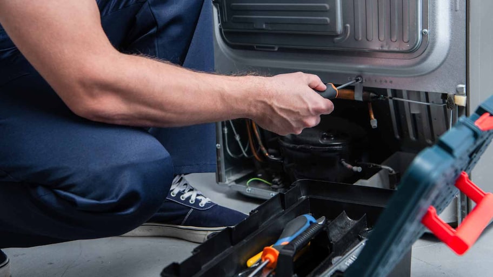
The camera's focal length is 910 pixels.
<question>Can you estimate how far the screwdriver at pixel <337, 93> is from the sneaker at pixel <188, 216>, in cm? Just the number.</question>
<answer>35</answer>
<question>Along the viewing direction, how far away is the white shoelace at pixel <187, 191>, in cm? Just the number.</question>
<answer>156</answer>
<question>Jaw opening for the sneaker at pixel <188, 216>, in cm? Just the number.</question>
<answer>11</answer>
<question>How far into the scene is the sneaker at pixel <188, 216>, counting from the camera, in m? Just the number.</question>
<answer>1.54</answer>
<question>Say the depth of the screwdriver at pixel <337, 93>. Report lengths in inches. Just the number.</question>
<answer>54</answer>
